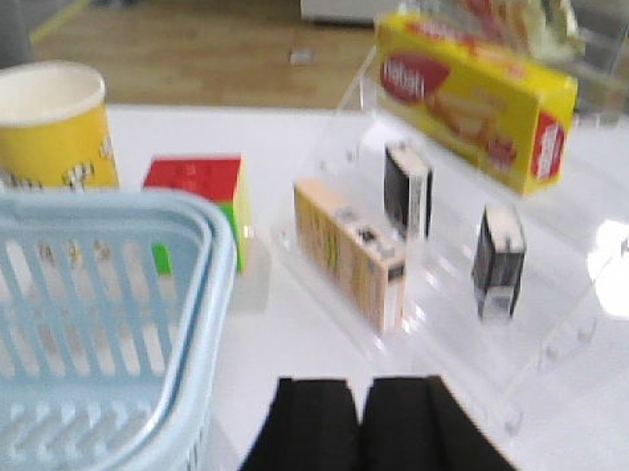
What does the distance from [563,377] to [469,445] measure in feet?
1.610

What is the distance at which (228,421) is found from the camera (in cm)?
50.9

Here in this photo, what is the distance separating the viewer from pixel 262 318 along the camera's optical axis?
601 mm

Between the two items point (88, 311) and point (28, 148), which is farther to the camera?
point (28, 148)

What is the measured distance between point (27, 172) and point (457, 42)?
0.368 meters

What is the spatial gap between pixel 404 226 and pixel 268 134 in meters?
0.380

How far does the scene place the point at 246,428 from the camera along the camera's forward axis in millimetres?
503

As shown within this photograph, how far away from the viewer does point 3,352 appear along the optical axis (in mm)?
512

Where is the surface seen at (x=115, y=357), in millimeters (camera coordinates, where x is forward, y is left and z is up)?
(495, 148, -92)

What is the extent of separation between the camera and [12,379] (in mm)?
519

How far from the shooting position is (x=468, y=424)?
0.096 metres

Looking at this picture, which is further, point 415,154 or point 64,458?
point 415,154

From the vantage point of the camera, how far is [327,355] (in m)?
0.560

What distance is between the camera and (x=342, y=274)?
0.592 metres

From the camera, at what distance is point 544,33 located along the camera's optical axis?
18.78 inches

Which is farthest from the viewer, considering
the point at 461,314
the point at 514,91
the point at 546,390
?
the point at 461,314

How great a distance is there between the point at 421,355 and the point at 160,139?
0.499m

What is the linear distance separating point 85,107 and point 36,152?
55mm

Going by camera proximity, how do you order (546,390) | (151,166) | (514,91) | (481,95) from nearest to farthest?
(514,91) → (481,95) → (546,390) → (151,166)

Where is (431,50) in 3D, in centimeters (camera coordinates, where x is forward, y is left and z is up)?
(51.5, -9.2, 14.5)

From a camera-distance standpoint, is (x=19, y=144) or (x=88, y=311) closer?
(x=88, y=311)

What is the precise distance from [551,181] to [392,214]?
0.454 feet

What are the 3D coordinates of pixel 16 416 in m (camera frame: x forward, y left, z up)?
(0.512, 0.227, -0.138)
